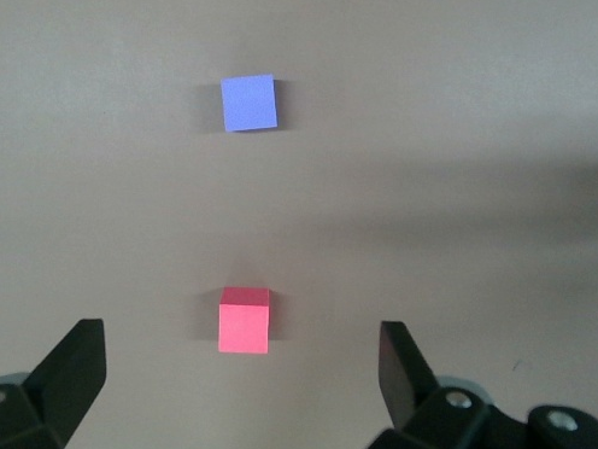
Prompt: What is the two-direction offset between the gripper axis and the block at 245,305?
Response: 0.022 m to the left, then 0.136 m down.

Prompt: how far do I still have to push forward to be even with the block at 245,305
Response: 0.395 m.

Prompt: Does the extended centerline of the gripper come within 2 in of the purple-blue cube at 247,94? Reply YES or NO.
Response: NO.

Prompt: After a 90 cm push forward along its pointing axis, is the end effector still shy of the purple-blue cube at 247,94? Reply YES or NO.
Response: NO.

